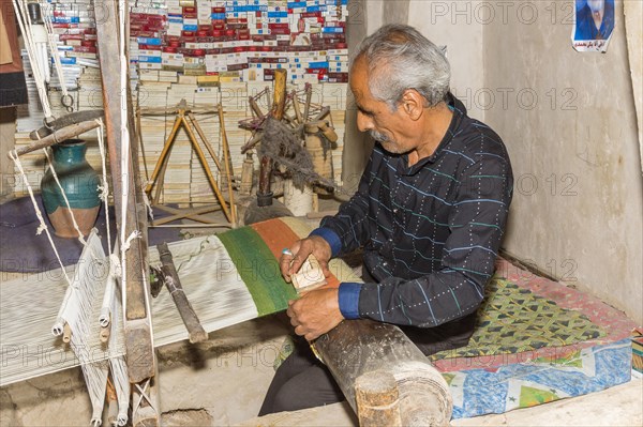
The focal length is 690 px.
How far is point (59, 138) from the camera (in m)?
2.049
